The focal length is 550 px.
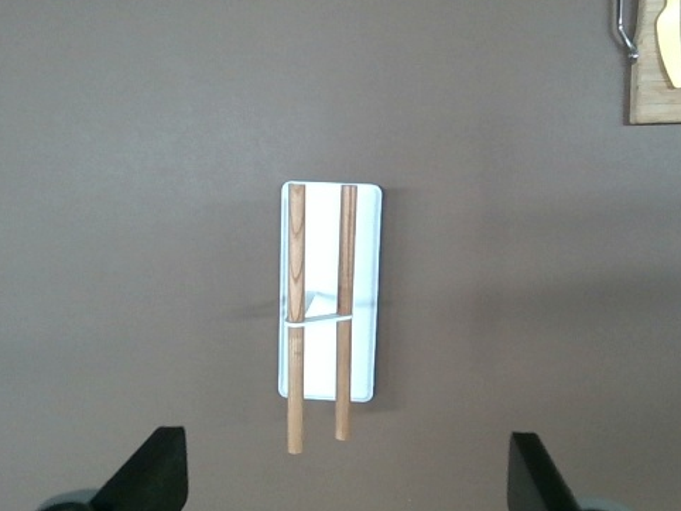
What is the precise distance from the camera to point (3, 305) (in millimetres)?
639

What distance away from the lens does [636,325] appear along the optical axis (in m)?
0.572

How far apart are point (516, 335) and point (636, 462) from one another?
0.673ft

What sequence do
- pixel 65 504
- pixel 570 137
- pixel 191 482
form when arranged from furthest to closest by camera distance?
pixel 191 482
pixel 570 137
pixel 65 504

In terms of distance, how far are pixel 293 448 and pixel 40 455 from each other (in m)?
0.355

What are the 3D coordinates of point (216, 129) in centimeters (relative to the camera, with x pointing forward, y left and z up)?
(58.9, 12.9, 13.3)

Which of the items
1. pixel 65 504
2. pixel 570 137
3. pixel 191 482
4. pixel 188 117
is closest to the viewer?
pixel 65 504

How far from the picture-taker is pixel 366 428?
24.36 inches

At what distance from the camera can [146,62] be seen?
23.10 inches

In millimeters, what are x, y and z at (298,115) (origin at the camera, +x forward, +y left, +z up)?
(579, 43, 147)

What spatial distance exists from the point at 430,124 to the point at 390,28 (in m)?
0.105

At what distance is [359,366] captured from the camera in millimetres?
600

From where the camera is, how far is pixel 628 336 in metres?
0.575

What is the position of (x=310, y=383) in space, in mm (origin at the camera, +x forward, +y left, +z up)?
(610, 33, -141)

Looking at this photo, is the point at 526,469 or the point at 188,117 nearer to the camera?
the point at 526,469

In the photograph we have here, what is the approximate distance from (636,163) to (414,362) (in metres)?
0.318

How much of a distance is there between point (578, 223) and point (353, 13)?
12.64 inches

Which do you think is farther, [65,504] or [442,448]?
[442,448]

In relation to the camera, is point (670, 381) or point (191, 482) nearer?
point (670, 381)

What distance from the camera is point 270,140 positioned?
0.585 metres

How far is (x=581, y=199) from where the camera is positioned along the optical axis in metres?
0.561

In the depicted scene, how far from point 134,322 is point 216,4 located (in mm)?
352

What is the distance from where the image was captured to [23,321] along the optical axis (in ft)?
2.099
